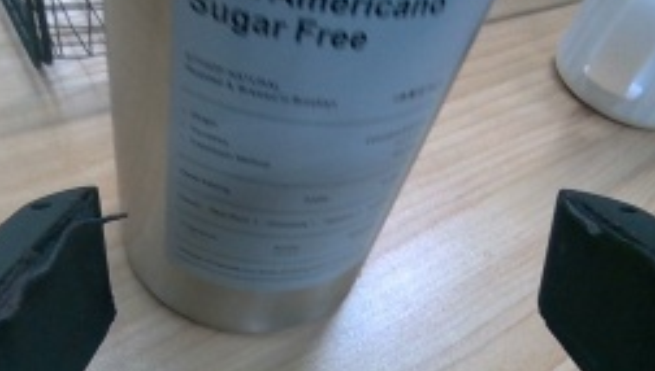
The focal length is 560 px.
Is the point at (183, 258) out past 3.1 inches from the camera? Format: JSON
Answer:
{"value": true}
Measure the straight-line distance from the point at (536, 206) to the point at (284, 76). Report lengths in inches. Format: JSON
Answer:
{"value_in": 6.9}
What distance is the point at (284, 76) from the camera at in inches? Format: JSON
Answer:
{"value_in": 4.1}
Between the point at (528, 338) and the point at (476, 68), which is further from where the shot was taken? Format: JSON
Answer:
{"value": "point at (476, 68)"}
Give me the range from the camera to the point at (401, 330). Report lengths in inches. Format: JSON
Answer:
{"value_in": 7.4}
